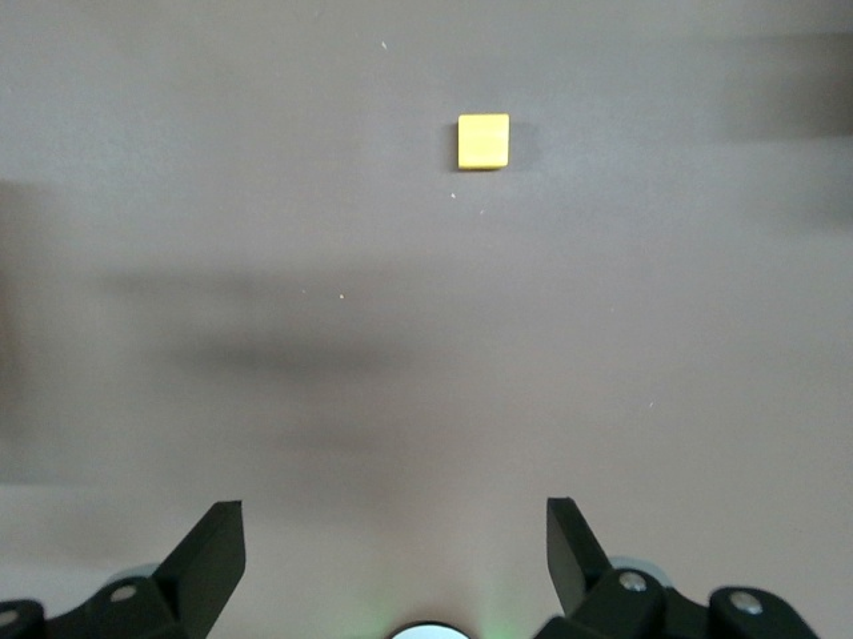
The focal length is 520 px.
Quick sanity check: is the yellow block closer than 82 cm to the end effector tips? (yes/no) Yes.
